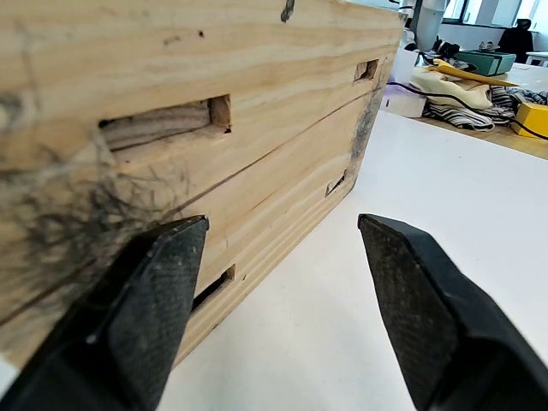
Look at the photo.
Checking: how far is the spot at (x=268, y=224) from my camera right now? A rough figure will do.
15 cm or so.
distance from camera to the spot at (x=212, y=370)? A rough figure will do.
The spot at (x=212, y=370) sits about 13 cm away.
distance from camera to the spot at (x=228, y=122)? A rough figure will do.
9 cm from the camera.
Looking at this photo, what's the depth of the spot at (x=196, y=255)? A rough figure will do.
Approximately 9 cm.
